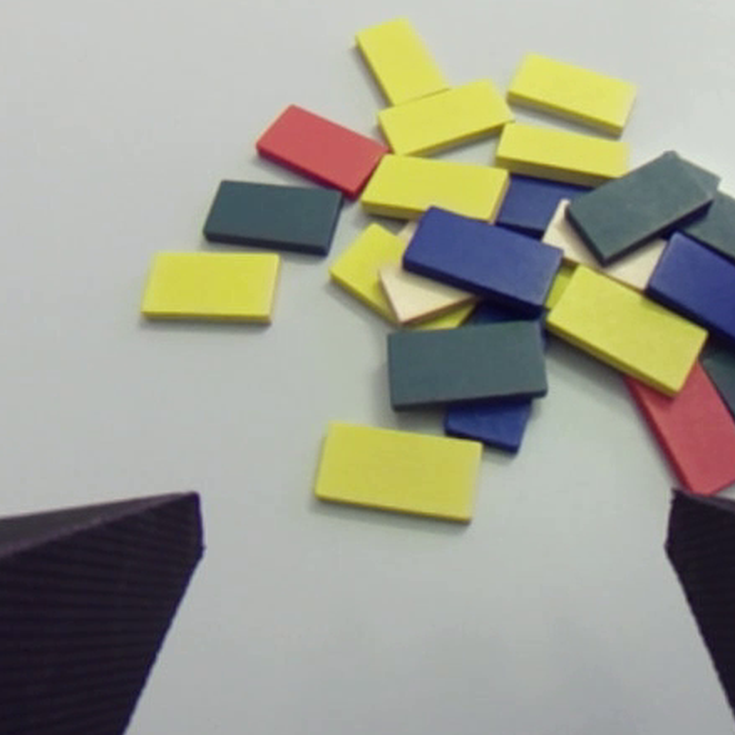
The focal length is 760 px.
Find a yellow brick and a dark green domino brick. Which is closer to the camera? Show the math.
Yellow brick: pixel (406, 472), depth ≈ 19.8 cm
Dark green domino brick: pixel (272, 216), depth ≈ 23.5 cm
Depths: 19.8 < 23.5
Closer to the camera: yellow brick
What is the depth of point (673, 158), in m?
0.225
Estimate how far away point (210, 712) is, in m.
0.176
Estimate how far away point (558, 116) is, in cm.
25.2
